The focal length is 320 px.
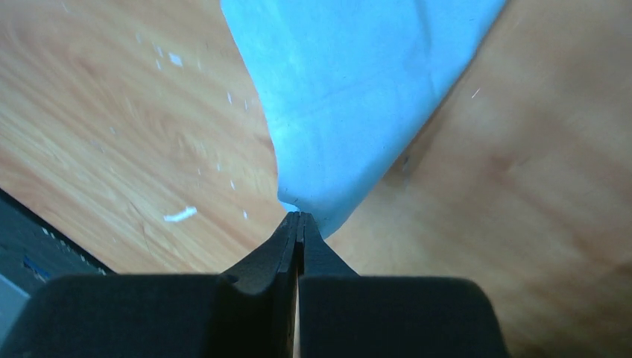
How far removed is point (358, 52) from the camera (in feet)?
0.467

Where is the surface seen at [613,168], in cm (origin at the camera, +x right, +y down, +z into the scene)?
(12.5, -0.3, 13.2)

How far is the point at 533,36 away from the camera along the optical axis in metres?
0.123

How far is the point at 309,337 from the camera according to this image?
0.030 m

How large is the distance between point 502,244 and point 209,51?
0.182m

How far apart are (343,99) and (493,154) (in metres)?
0.072

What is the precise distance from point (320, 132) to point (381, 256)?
0.273 ft

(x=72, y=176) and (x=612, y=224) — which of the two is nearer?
(x=612, y=224)

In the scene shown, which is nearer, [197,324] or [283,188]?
[197,324]

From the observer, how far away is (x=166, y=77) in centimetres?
18.7

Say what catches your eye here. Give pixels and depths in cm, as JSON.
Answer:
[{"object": "light-blue cloth", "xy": [350, 98], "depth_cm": 14.9}]

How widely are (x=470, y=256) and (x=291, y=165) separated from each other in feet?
0.345

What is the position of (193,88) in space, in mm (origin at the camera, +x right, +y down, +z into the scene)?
(-69, -51, 183)

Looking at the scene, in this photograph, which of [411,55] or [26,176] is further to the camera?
[26,176]

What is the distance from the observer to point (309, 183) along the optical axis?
0.157m

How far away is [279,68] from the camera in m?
0.158

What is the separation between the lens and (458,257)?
0.560 ft

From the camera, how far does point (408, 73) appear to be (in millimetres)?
139
